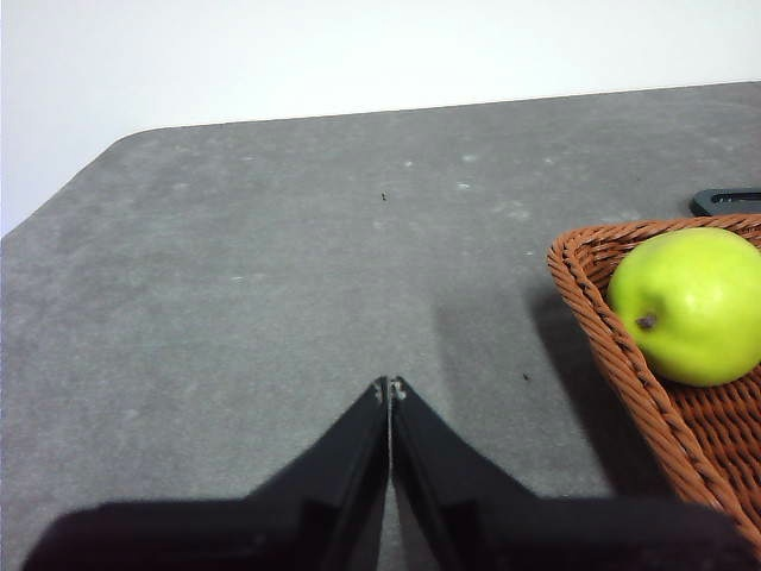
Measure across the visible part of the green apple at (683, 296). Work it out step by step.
True size ~ 7.0 cm
Edge pixels: (683, 230), (683, 383)
Size in the image = 383 - 230 = 153 px
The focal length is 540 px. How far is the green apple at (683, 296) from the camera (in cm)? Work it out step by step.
Depth = focal length * true size / size in the image = 540 * 7.0 / 153 = 24.7 cm
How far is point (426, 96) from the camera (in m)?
0.71
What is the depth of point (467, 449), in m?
0.10
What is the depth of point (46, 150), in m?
0.72
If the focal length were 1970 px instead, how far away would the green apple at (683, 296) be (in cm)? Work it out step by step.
Depth = focal length * true size / size in the image = 1970 * 7.0 / 153 = 90.1 cm
